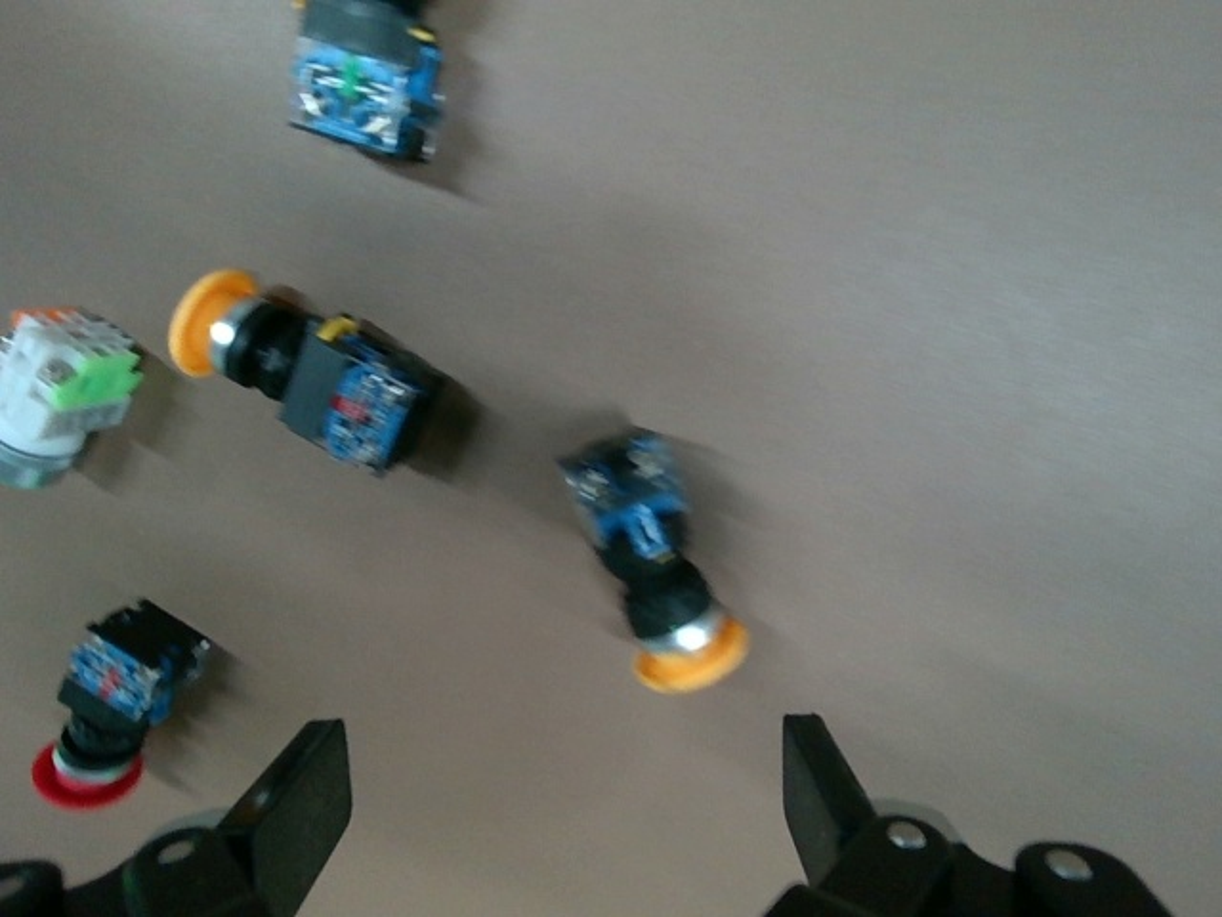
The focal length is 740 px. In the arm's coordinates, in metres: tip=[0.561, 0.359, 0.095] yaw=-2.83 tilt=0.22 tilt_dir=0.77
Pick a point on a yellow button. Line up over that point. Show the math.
Yellow button: pixel (653, 554)
Going straight down, the gripper lands at: (623, 606)
Gap right in the picture ≈ 0.012 m
Gap up in the picture ≈ 0.019 m
Picture right, in the arm's axes = (cos(yaw), sin(yaw)) = (cos(-2.83), sin(-2.83)) = (-0.952, -0.307)
Picture up, in the arm's axes = (-sin(yaw), cos(yaw)) = (0.307, -0.952)
Move = gap right × picture right + gap up × picture up = 0.012 × (-0.952, -0.307) + 0.019 × (0.307, -0.952) = (-0.006, -0.022) m
Target = tip + move = (0.561, 0.359) + (-0.006, -0.022) = (0.555, 0.337) m
Distance to move = √((-0.006)² + (-0.022)²) = 0.023 m
Lined up before moving (within 0.02 m)? 0.023 ≥ 0.02, so no
